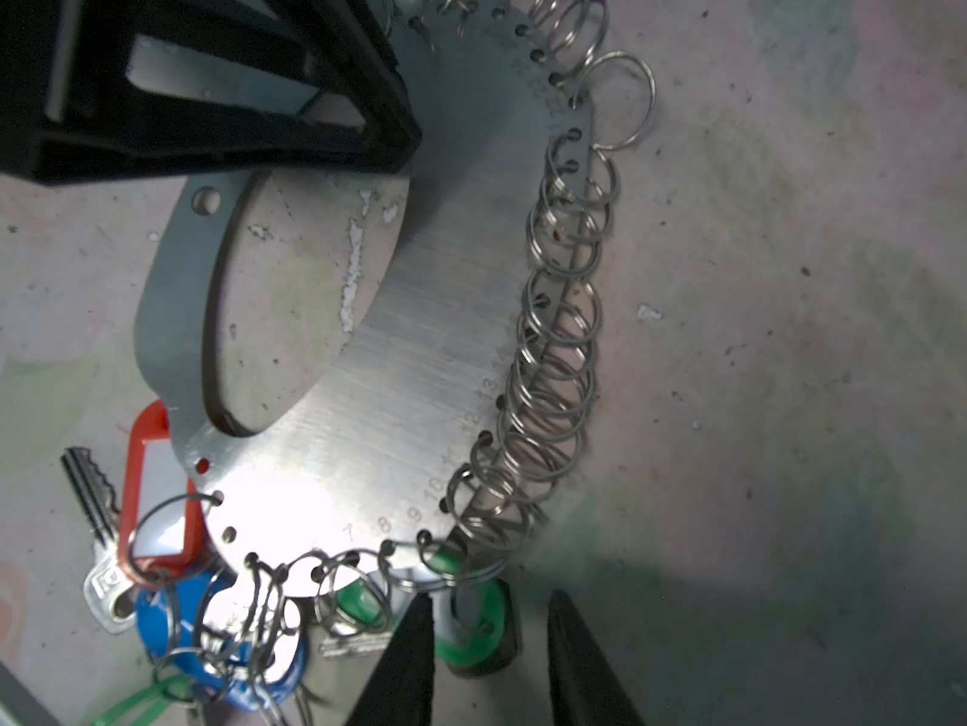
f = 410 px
**Question:** If the photo were mistakenly rotated 180 degrees and then flipped left-to-right, which side of centre would the red tag seen at (158, 497) be on, left or right?
**Answer:** Left.

**Question:** Nudging the silver key seen at (96, 515) sideways with fingers on its right side in the camera's view: away from the gripper or toward the gripper?
**Answer:** Away from the gripper.

**Question:** In standard pixel coordinates, does the green tag seen at (472, 622) have a smaller x-coordinate than the blue tag seen at (222, 628)?
**Answer:** No.

**Question:** Working left-to-right across the frame, which of the blue tag seen at (222, 628) and the green tag seen at (472, 622) gets handled last, the blue tag seen at (222, 628) or the green tag seen at (472, 622)?
**Answer:** The green tag.

**Question:** Rotate this image 180 degrees: would the green tag seen at (472, 622) then appear higher than the red tag seen at (158, 497)?
**Answer:** Yes.

**Question:** If the camera swivels sideways, in which direction, right or left, is the red tag seen at (158, 497) lost before it is ever centred?
**Answer:** Right.

